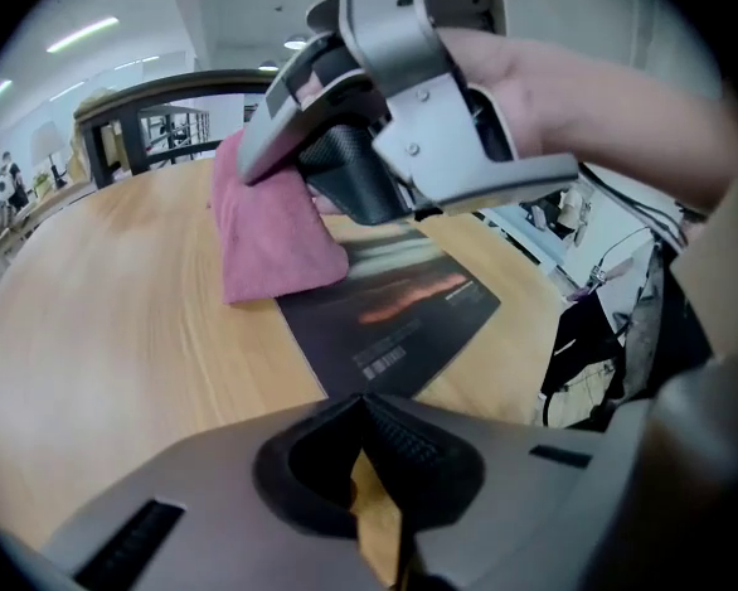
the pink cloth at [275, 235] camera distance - 12.0 centimetres
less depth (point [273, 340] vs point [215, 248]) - point [273, 340]
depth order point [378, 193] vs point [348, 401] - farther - point [378, 193]
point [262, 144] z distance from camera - 9.0 centimetres
